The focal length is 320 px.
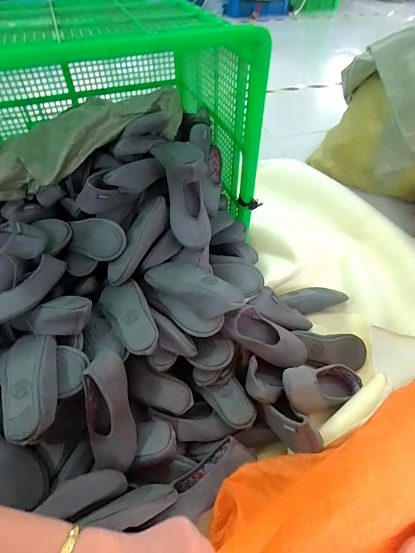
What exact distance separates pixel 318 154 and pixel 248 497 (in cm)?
131.8

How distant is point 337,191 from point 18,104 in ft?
3.621

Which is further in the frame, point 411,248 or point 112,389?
point 411,248

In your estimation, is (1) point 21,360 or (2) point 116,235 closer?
(1) point 21,360

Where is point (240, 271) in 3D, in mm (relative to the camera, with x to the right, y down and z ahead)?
(83, -12, 812)

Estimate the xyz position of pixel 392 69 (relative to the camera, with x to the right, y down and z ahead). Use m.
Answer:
(0.587, -0.657, 1.013)

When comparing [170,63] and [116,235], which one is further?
[170,63]

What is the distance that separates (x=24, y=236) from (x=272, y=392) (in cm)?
64.4

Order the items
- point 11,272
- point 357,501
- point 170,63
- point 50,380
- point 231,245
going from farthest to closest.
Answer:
point 170,63 → point 231,245 → point 11,272 → point 50,380 → point 357,501

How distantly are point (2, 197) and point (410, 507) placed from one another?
35.87 inches

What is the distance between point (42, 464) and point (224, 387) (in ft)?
1.281

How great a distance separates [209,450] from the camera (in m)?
0.683

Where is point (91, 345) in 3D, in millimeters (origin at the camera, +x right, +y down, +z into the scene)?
(-250, 148, 694)

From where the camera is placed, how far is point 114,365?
2.008 feet

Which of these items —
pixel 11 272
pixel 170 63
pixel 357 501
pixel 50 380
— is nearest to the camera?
pixel 357 501

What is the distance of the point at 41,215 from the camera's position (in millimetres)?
818

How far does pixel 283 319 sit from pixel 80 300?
469mm

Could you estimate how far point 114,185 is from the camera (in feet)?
2.450

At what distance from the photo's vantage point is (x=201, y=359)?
2.342 feet

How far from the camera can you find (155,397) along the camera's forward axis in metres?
0.702

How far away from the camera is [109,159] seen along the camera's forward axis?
0.843 m

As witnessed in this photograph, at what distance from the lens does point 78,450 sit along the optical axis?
66.0 centimetres

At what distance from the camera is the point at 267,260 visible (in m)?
1.032
